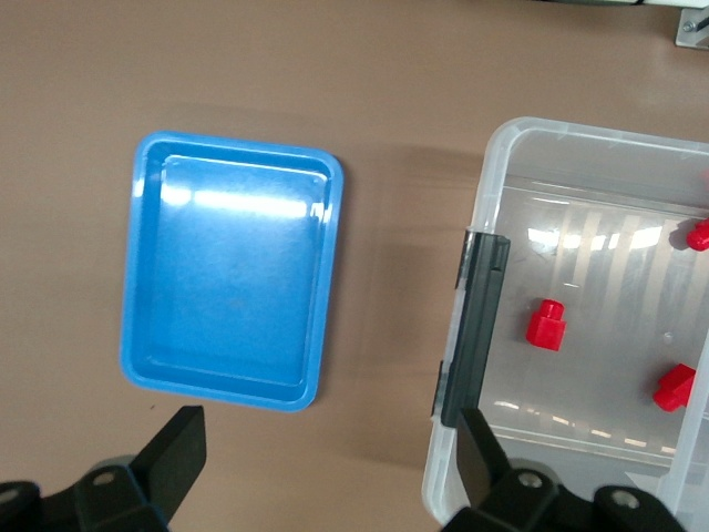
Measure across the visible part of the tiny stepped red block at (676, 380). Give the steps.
True size ~ 6.0 cm
Edges: (667, 410), (682, 364)
Size in pixels = sqrt((682 - 667)**2 + (410 - 364)**2) = 48 px
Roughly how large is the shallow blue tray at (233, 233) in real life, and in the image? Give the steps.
True size ~ 33.2 cm
Edges: (212, 398), (242, 141)
Size in pixels = sqrt((242 - 212)**2 + (398 - 141)**2) = 259 px
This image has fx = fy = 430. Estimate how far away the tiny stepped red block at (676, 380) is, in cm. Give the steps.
Distance = focal length * true size / size in pixels = 430 * 6.0 / 48 = 53.8 cm
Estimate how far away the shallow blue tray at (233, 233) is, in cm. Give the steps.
Distance = focal length * true size / size in pixels = 430 * 33.2 / 259 = 55.1 cm
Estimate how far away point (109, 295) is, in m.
0.583
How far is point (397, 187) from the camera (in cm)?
54.1
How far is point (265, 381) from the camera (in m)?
0.578
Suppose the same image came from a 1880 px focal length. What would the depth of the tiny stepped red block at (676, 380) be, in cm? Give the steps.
Distance = focal length * true size / size in pixels = 1880 * 6.0 / 48 = 235.0 cm
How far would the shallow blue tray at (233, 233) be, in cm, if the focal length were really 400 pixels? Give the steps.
Distance = focal length * true size / size in pixels = 400 * 33.2 / 259 = 51.3 cm
